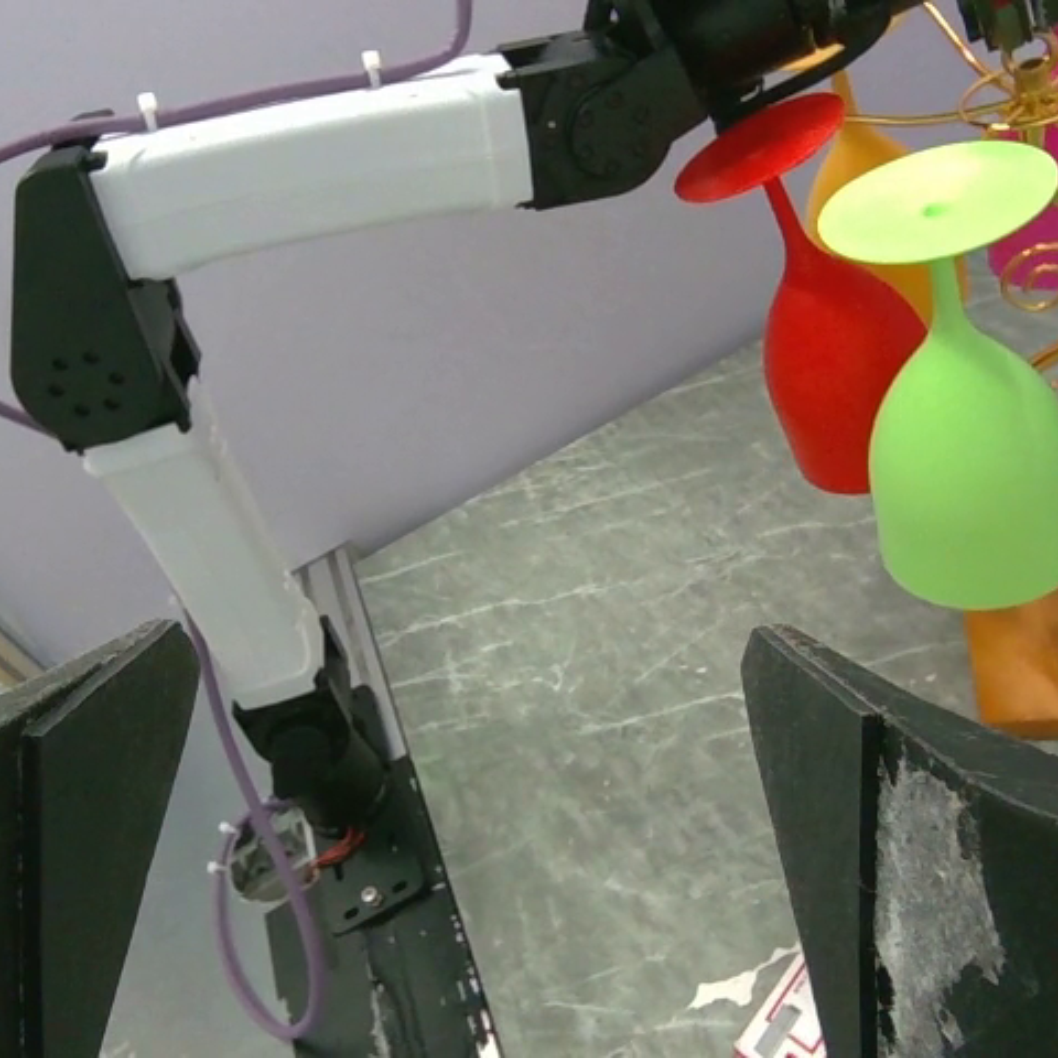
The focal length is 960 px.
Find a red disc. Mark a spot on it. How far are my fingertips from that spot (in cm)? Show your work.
Where the fingertips would meet: at (467, 645), depth ≈ 14.9 cm
Red disc: at (770, 144), depth ≈ 39.2 cm
Forward = object depth − fingertip depth = 39.2 − 14.9 = 24.3 cm
Right of the fingertips ≈ 11.5 cm
Down from the fingertips ≈ -17.5 cm
Straight-line distance = √(forward² + right² + down²) = √(24.3² + 11.5² + (-17.5)²) = 32.1 cm
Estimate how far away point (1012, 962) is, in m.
0.071
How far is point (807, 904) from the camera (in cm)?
11.9
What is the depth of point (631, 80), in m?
0.393
